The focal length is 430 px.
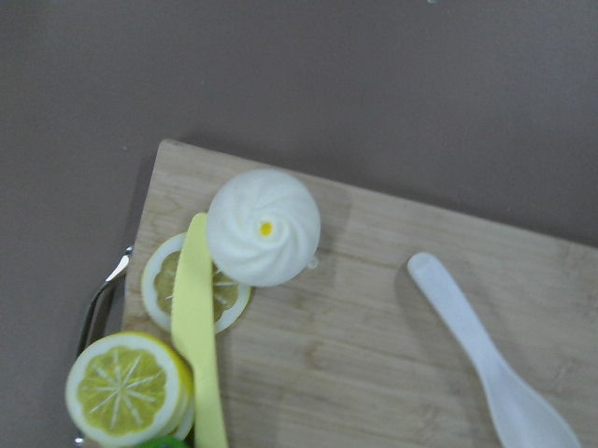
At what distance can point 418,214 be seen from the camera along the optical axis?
0.250 meters

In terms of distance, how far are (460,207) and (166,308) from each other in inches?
7.17

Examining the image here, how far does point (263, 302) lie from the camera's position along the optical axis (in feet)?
0.806

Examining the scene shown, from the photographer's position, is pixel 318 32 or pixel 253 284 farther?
pixel 318 32

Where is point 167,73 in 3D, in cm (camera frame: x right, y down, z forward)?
(-7.7, -9.0, 25.4)

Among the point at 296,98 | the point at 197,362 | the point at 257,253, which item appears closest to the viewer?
the point at 257,253

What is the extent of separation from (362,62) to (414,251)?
118 mm

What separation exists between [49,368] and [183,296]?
97mm

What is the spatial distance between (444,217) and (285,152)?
10.0 centimetres

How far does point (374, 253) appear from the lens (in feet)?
0.816

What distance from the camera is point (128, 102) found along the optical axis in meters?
0.253

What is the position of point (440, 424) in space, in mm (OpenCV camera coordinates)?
(82, 115, 252)

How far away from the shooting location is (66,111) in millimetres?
251

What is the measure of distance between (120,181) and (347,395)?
180 millimetres

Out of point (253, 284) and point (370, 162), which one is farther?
point (370, 162)

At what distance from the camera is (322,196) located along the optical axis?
247 millimetres

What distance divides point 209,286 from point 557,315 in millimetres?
202

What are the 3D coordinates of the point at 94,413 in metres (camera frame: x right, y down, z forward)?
(-0.106, 0.097, 0.224)

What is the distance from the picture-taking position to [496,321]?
0.253 m

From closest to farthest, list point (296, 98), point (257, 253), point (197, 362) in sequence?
point (257, 253) < point (197, 362) < point (296, 98)

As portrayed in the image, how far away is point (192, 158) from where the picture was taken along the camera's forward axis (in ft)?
0.791

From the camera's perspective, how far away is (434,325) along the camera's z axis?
9.90 inches

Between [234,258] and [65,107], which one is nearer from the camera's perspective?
[234,258]
